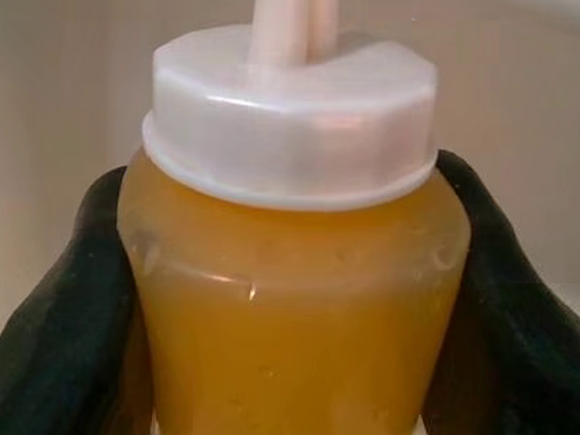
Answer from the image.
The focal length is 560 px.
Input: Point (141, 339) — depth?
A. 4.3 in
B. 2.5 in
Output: B
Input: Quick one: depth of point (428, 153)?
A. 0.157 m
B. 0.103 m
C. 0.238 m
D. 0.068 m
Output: D
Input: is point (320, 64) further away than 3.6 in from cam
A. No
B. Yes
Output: A
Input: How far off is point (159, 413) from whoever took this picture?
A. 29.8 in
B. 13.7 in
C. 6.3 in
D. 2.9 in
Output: D
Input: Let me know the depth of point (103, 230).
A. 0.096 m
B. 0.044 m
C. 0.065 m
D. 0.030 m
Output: C
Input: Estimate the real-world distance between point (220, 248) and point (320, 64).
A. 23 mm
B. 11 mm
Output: A
